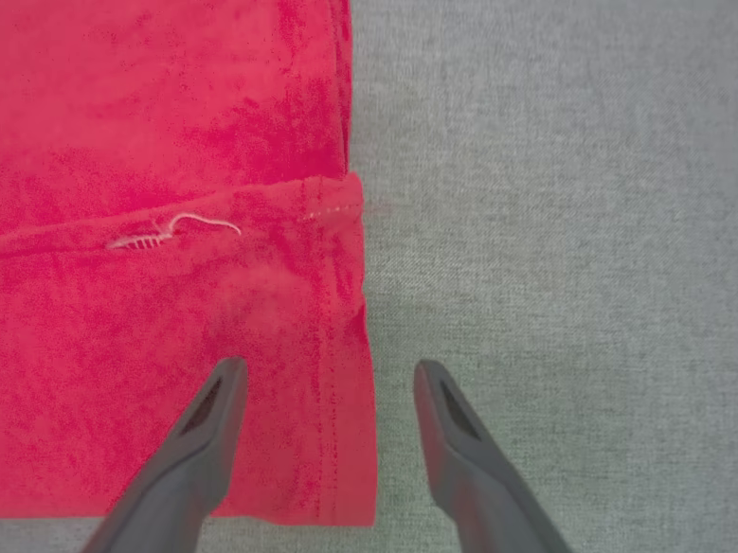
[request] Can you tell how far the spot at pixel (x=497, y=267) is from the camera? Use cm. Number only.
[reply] 16.5
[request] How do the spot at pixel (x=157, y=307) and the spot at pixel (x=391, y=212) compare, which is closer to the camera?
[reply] spot at pixel (x=157, y=307)
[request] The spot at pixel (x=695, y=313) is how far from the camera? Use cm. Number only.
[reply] 17.2
